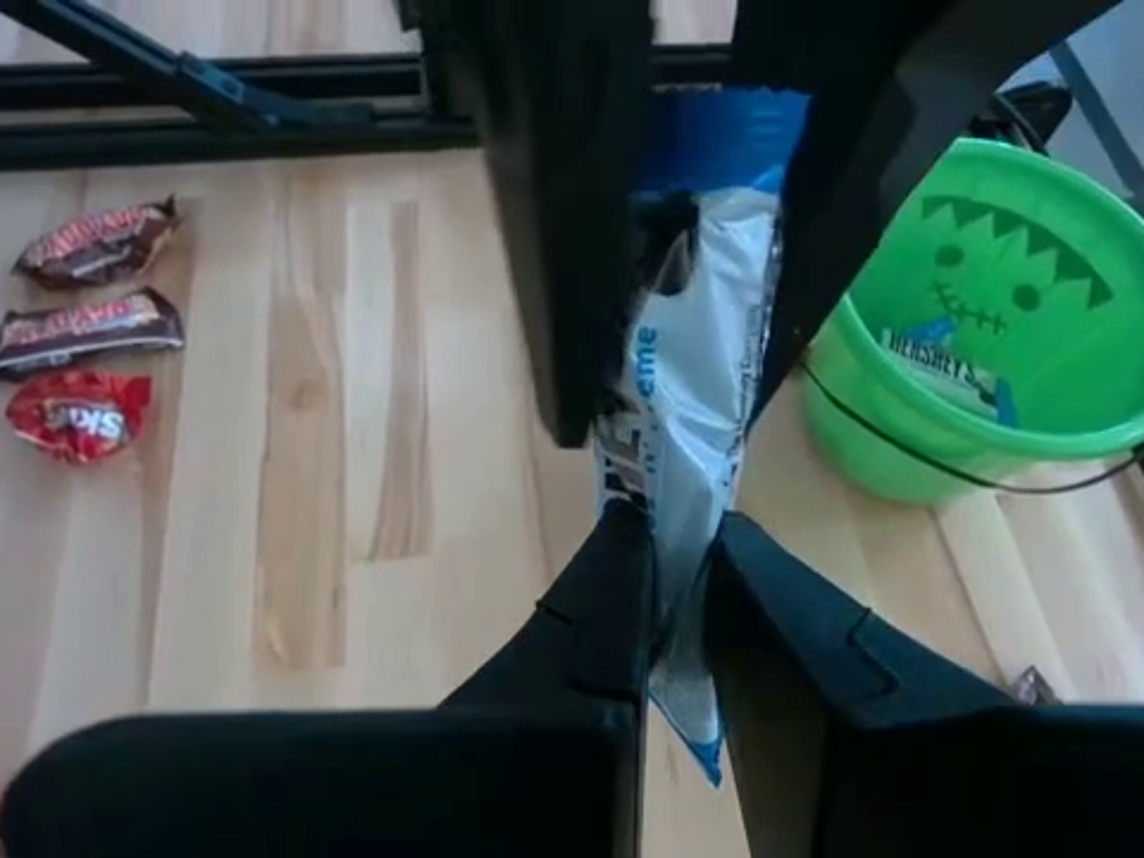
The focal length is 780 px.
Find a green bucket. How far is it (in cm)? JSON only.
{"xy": [1018, 260], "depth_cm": 40.2}
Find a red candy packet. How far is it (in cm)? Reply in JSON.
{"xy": [75, 408], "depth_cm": 37.6}
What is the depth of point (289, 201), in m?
0.486
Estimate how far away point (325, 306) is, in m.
0.452
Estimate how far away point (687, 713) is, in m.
0.100
